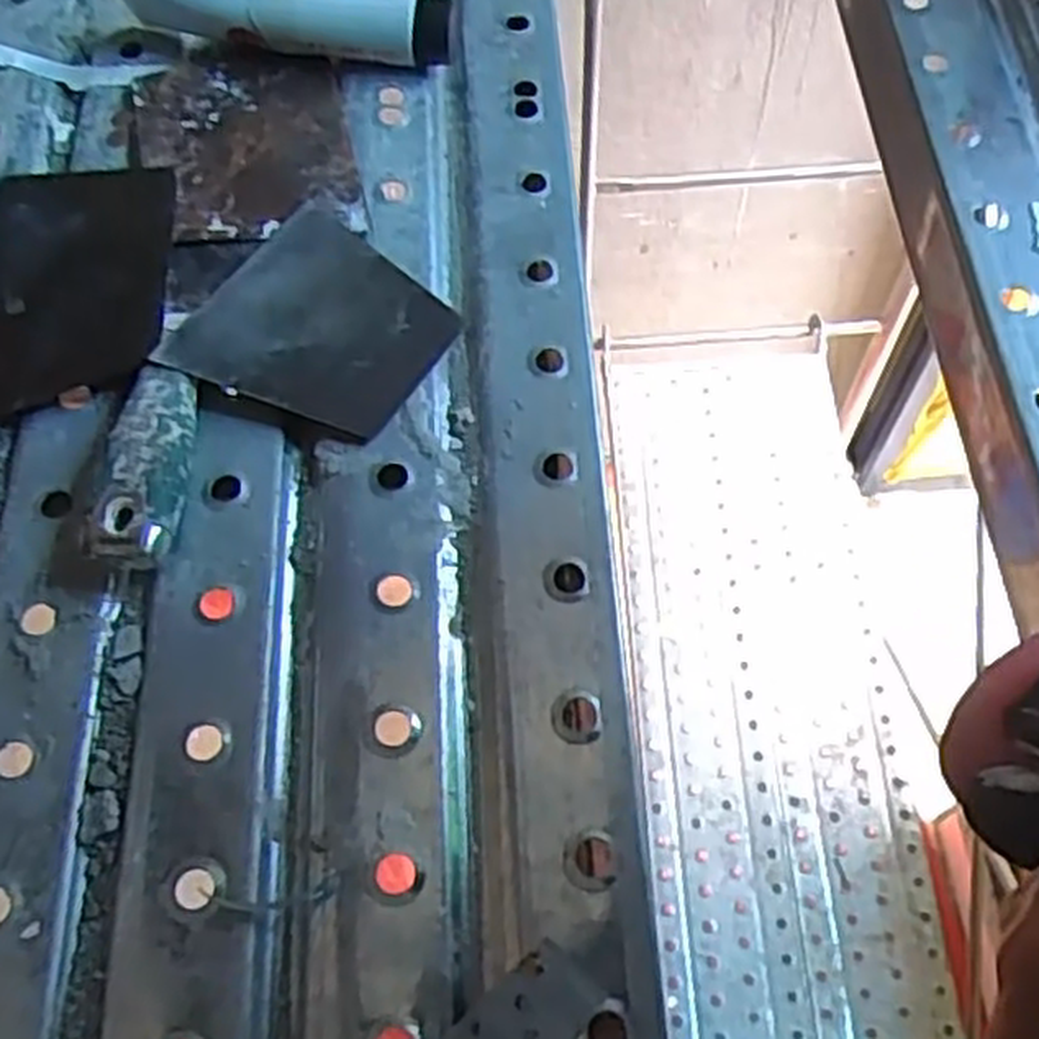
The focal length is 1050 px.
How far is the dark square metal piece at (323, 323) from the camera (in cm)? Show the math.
Endpoints: (330, 209), (194, 379)
True size ≈ 9.4 cm
Apparent size = √((330 − 194)² + (379 − 209)²) = 218 px
Distance = focal length × true size ÷ apparent size = 1050 × 9.4 ÷ 218 = 45.3 cm
